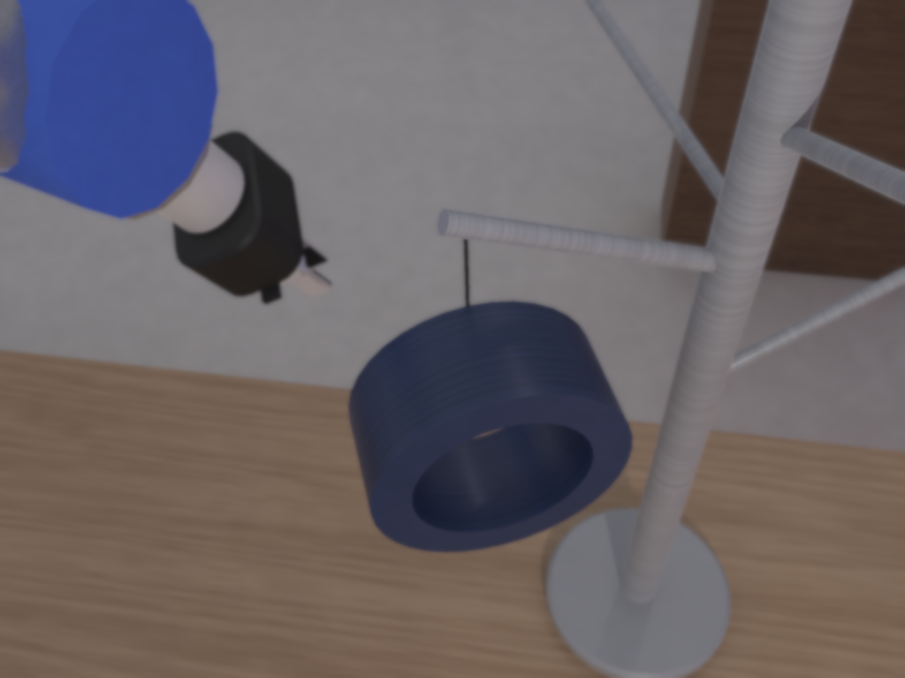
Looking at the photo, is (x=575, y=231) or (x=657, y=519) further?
(x=657, y=519)

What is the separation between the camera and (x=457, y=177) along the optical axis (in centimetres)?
232.0

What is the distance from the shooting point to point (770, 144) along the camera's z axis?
31.0cm

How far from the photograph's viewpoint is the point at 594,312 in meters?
2.00

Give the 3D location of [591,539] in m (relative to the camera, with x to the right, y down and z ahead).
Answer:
(0.098, 0.142, 0.629)

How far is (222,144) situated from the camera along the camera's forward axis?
1.728 ft

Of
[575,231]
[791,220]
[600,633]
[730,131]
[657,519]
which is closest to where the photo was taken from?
[575,231]

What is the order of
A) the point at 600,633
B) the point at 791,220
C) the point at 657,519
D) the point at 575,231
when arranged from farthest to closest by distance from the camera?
the point at 791,220 > the point at 600,633 > the point at 657,519 > the point at 575,231

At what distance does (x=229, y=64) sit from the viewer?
2698mm

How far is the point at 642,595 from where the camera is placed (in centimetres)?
58.8

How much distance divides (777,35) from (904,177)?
2.49 inches

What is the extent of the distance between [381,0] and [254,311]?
138.2 cm

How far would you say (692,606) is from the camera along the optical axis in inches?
23.44

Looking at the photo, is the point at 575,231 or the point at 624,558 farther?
the point at 624,558

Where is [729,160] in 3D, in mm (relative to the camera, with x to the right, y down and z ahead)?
(103, -66, 330)

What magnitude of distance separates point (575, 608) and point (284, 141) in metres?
2.05

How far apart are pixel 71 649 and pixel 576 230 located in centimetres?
48.0

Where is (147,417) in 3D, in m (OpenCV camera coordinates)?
(-0.250, 0.064, 0.728)

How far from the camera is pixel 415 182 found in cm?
231.2

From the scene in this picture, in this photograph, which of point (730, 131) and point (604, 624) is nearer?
point (604, 624)

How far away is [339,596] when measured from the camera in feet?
2.04

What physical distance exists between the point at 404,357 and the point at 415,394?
0.02m

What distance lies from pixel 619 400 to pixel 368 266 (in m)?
0.68
